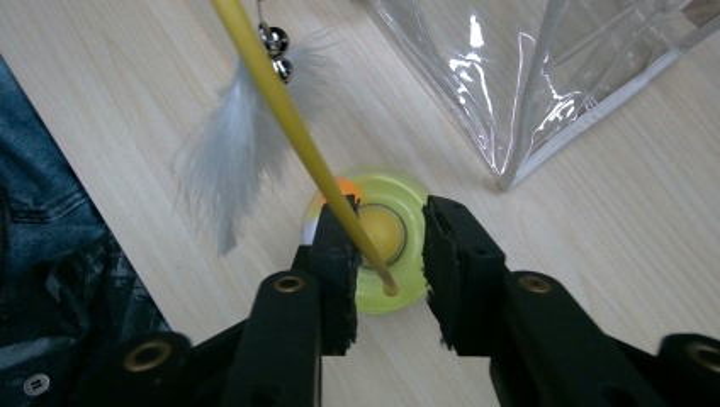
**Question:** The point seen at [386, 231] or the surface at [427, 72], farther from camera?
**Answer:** surface at [427, 72]

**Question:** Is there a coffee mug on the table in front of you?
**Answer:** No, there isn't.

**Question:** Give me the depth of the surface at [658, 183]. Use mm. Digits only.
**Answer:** 287

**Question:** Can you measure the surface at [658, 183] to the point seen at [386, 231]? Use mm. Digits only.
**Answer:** 238

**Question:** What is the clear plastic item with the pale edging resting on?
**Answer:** The light wood-grain table.

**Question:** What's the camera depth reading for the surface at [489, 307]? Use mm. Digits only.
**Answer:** 77

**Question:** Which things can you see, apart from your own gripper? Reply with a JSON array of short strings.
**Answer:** ["yellow rod", "pale grey feather", "shiny metallic beads", "round yellow-green object", "clear plastic item with pale edging", "blue denim clothing", "light wood-grain table"]

